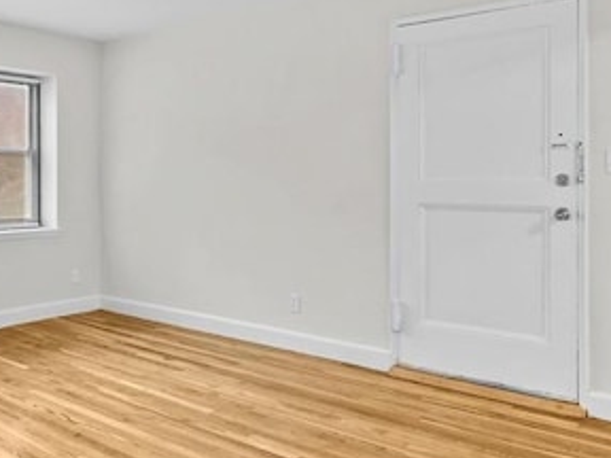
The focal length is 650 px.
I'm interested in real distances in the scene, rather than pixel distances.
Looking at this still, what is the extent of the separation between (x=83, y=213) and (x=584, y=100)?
385cm

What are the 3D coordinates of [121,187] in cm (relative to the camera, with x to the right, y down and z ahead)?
(-161, -36, 546)

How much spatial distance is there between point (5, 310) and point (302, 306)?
2.34 metres

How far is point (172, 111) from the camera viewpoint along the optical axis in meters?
5.08

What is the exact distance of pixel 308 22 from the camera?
4391mm

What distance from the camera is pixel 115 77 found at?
5420mm

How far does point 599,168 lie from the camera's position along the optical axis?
11.7 feet

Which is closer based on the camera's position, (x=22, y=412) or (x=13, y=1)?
(x=22, y=412)

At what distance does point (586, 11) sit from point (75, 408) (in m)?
3.27

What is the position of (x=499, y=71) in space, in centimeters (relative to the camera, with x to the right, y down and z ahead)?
(102, -88, 381)

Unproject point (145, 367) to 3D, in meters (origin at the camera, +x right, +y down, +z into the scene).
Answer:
(-1.01, 0.87, 3.98)

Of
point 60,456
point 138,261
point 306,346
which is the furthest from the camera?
point 138,261

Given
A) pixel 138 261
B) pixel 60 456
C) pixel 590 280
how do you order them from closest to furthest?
pixel 60 456
pixel 590 280
pixel 138 261

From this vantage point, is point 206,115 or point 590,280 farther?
point 206,115

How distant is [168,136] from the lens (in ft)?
16.8

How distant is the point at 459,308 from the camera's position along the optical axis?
4.02 meters

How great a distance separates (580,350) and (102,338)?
2992mm

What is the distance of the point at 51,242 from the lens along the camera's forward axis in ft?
17.0

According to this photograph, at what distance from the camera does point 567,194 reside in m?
3.68

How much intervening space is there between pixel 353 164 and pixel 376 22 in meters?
0.89

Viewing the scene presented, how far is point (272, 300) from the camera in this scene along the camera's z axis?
4678 millimetres

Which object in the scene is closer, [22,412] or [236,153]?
[22,412]

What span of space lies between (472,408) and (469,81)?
177cm
